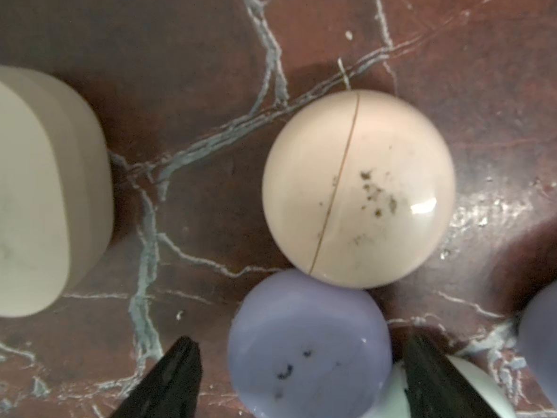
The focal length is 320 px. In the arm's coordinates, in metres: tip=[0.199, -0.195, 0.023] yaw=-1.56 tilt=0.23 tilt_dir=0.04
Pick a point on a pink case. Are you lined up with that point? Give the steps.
Pink case: pixel (359, 186)
Spot straight below the gripper: (301, 347)
Offset right in the picture ≈ 0.014 m
Offset up in the picture ≈ 0.050 m
Picture right, in the arm's axes = (cos(yaw), sin(yaw)) = (cos(-1.56), sin(-1.56)) = (0.011, -1.000)
Picture up, in the arm's axes = (-sin(yaw), cos(yaw)) = (1.000, 0.011)
Move = offset right × picture right + offset up × picture up = 0.014 × (0.011, -1.000) + 0.050 × (1.000, 0.011) = (0.050, -0.013) m
Target = tip + move = (0.199, -0.195) + (0.050, -0.013) = (0.249, -0.208) m
Distance to move = √(0.050² + (-0.013)²) = 0.052 m
Lined up (within 0.02 m)? 0.052 ≥ 0.02, so no
